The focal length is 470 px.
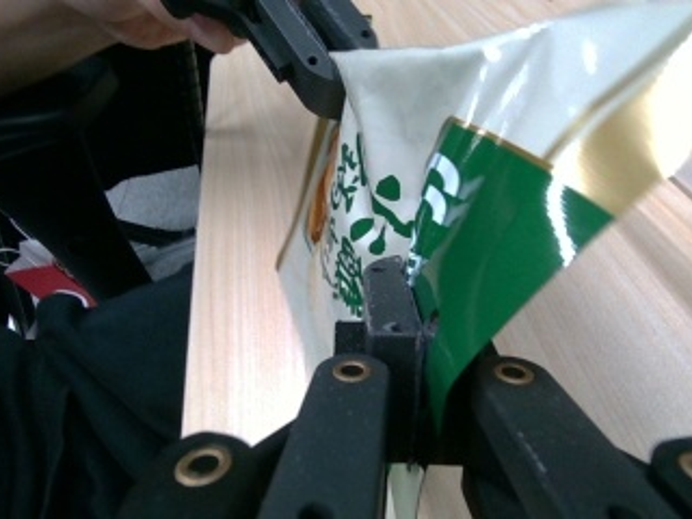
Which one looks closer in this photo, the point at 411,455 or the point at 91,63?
the point at 411,455

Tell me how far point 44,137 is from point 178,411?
21.0 cm

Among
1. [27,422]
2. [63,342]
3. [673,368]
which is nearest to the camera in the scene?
[673,368]

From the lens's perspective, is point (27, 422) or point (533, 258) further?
point (27, 422)

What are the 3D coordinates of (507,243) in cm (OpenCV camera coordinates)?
(2.3, -0.2, 6.6)

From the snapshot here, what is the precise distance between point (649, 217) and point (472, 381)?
15.8 cm

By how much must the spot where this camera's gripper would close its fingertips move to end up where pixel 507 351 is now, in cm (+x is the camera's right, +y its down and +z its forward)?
(4.7, 2.7, 5.9)

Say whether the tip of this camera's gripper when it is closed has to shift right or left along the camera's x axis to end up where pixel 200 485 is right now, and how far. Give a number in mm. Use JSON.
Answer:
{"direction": "left", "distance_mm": 28}

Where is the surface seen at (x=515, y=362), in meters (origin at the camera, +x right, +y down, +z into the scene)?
(0.026, 0.016, 0.072)

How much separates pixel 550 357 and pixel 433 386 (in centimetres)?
10.6

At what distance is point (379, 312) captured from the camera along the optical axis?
8.2 centimetres

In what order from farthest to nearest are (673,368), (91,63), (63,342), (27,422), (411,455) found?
(91,63) → (63,342) → (27,422) → (673,368) → (411,455)

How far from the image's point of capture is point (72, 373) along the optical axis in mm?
288

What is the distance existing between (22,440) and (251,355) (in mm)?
150

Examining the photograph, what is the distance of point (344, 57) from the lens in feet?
0.434

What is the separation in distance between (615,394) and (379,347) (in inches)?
4.49

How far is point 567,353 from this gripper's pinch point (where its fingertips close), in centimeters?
8.8

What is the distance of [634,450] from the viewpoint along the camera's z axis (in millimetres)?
138

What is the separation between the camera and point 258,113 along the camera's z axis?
1.141 feet

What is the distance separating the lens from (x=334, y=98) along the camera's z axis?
14.4 cm

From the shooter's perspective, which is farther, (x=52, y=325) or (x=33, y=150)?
(x=33, y=150)

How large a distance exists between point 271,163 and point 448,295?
24.3 centimetres

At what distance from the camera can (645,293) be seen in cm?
16.7

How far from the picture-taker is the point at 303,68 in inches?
5.63

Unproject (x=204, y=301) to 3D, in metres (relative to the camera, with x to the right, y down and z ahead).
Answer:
(-0.072, 0.021, 0.241)

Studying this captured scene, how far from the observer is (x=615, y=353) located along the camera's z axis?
6.20 inches

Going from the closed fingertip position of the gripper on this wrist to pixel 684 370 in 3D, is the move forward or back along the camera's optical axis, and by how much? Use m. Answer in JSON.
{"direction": "forward", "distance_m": 0.035}
